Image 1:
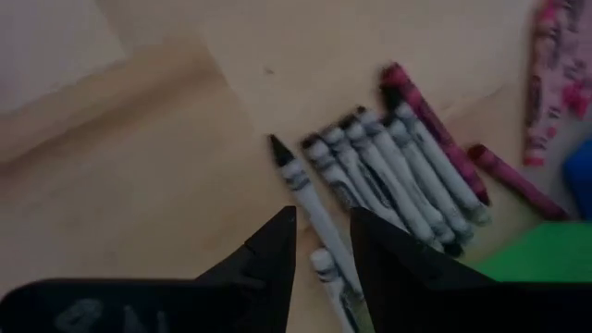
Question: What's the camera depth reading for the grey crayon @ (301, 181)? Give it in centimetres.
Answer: I'd estimate 12.5 centimetres.

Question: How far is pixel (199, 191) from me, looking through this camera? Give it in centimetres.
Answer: Approximately 11.6 centimetres.

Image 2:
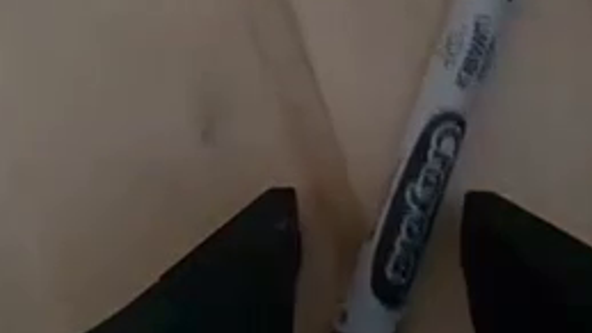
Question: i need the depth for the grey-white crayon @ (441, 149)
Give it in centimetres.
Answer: Roughly 10.4 centimetres.

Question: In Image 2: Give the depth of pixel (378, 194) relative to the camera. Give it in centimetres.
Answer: Roughly 10.6 centimetres.

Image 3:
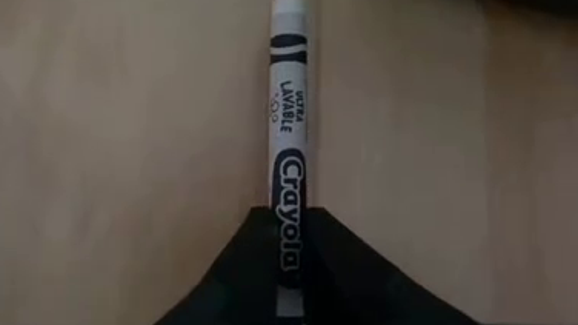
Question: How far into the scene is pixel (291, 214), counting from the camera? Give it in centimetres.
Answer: Depth: 10.2 centimetres.

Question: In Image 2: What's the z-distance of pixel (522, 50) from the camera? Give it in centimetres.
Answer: That's 10.7 centimetres.

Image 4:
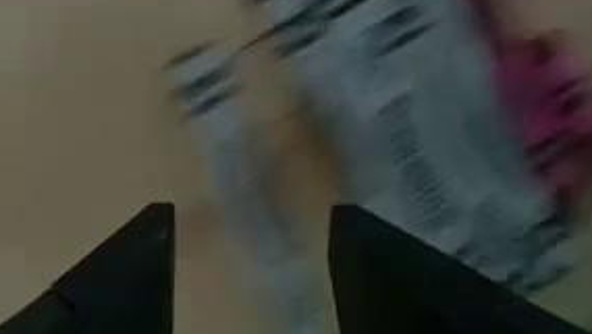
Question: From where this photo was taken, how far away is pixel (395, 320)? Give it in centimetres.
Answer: Roughly 8.3 centimetres from the viewpoint.

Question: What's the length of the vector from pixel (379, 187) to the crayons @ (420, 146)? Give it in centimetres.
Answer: It comes to 1.2 centimetres.

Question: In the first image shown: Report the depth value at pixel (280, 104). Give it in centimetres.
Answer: Depth: 12.5 centimetres.

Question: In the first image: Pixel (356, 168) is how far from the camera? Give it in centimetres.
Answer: I'd estimate 13.0 centimetres.

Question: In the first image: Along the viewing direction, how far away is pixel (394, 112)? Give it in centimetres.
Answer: Somewhere near 13.8 centimetres.

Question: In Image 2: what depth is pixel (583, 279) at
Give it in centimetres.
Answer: About 7.6 centimetres from the camera.

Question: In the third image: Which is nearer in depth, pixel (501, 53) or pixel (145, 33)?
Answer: Pixel (145, 33) sits closer.

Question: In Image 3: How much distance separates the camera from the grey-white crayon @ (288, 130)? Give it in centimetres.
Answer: Approximately 10.8 centimetres.

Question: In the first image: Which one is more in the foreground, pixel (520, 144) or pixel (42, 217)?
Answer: Pixel (42, 217).

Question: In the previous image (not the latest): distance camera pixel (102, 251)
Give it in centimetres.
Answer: Approximately 11.3 centimetres.

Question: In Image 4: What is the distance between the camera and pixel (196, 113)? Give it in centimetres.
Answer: It's about 13.3 centimetres away.

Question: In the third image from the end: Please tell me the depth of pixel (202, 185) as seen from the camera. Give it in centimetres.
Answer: Around 10.5 centimetres.

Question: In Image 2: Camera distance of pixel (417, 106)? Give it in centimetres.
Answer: It's roughly 10.6 centimetres from the lens.

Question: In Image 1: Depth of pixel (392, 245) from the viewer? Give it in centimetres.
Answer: Depth: 7.4 centimetres.

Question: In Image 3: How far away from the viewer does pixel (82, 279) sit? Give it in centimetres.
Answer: Roughly 11.1 centimetres from the viewpoint.

